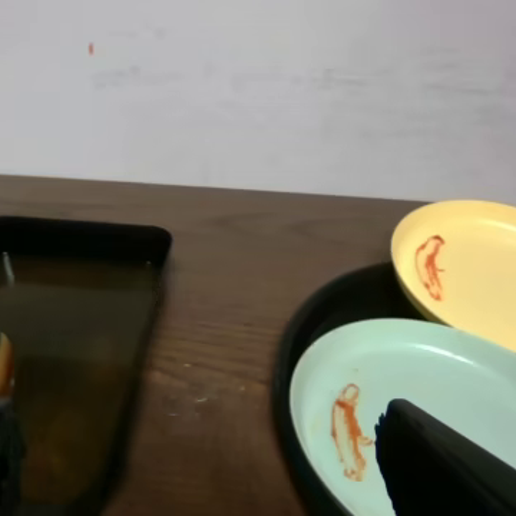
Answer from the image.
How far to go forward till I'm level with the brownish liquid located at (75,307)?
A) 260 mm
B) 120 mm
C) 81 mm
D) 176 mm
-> A)
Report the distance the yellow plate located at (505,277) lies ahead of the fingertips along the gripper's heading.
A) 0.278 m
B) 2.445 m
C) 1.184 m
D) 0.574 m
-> A)
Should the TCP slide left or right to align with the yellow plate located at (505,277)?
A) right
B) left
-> A)
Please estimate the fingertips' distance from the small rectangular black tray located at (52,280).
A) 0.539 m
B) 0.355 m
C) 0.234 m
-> B)
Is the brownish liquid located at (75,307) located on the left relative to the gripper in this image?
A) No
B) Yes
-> B)
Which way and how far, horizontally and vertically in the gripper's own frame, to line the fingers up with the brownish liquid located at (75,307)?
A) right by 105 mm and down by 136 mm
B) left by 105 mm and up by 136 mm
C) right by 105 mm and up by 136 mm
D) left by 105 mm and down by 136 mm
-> D)
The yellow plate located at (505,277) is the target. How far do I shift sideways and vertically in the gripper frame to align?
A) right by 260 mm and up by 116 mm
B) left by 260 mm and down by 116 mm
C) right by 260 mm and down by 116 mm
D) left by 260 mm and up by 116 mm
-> C)
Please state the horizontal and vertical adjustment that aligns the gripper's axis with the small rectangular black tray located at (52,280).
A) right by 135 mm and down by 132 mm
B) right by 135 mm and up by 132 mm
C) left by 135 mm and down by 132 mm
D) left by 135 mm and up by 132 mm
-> C)
